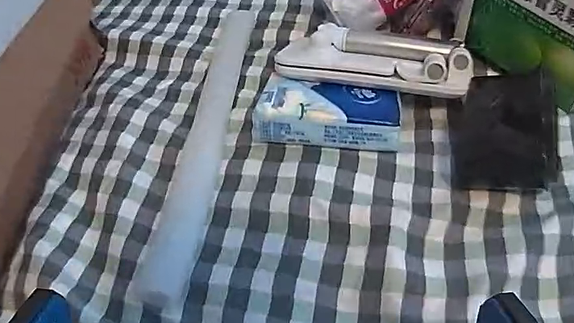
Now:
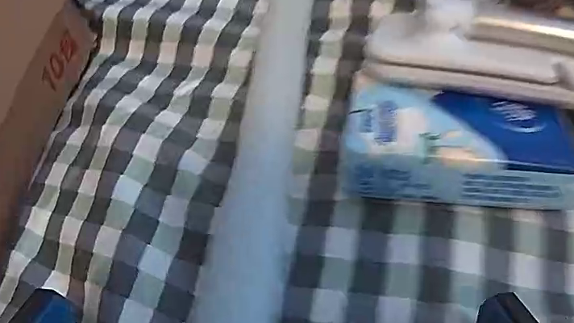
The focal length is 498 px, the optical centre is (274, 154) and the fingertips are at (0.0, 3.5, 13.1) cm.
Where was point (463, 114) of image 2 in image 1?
[330, 94]
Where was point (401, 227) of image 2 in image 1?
[288, 158]
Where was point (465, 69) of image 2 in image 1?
[335, 69]
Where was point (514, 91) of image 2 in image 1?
[369, 82]
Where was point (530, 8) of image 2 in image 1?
[403, 31]
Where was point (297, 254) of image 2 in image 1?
[226, 174]
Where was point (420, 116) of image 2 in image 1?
[301, 94]
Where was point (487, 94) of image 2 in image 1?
[351, 84]
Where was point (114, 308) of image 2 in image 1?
[116, 204]
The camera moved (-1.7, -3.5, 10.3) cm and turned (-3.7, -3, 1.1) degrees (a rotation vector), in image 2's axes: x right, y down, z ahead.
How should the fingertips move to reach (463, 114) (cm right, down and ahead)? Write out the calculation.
Match in image 1: (330, 94)
Lens distortion: too large to triangulate
Estimated depth ≈ 14.3 cm
Right of the camera ≈ 5.7 cm
Down from the camera ≈ -1.2 cm
Offset = (right, down, depth) - fingertips = (5.7, -1.2, 14.3) - (0.0, 3.5, 13.1) = (5.7, -4.7, 1.2) cm
Between the fingers? no
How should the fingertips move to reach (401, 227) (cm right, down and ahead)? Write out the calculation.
Match in image 1: (288, 158)
Lens distortion: small
With the camera's turn undone = (288, 158) rotated by (3.7, 3, -1.1) degrees = (314, 125)
Parallax in y = 125 - 227 = -102 px
Pixels from centre = 125 - 154 = -29 px
Depth = (focal length × move down - pixels from centre × move ahead) / parallax = (498 × (-3.5) - (-29) × 10.3) / (-102) = (-1743 - (-298.7)) / (-102) = -1444.3 / (-102) = 14.2 cm
Right of the camera = (x - centre x) × depth / focal length = (401 - 274) × 14.2 / 498 = 3.6 cm
Down from the camera = (y - centre y) × depth / focal length = (227 - 154) × 14.2 / 498 = 2.1 cm
Offset = (right, down, depth) - fingertips = (3.6, 2.1, 14.2) - (0.0, 3.5, 13.1) = (3.6, -1.4, 1.1) cm
Between the fingers? maybe
